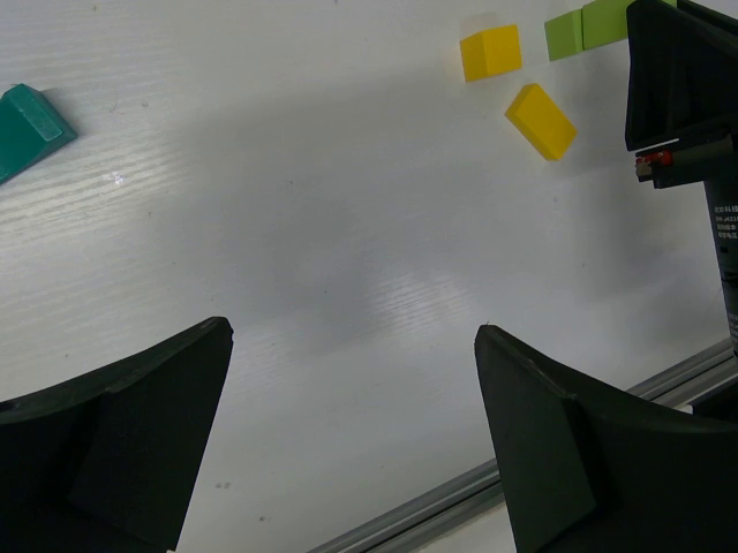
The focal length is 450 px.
How far is the light green block located at (603, 16) beyond where the jaws currently end, along the gripper axis? Answer: approx. 213 millimetres
How far left or right should I steer the arm to line up with the light green block located at (603, 16)? Answer: right: 145 millimetres
Checking alignment with the yellow block located at (534, 112): does the arm go left or right? Answer: right
Advance the TCP 300 millimetres along its approach direction: would it remain short of the yellow block located at (534, 112)? Answer yes or no. Answer: no
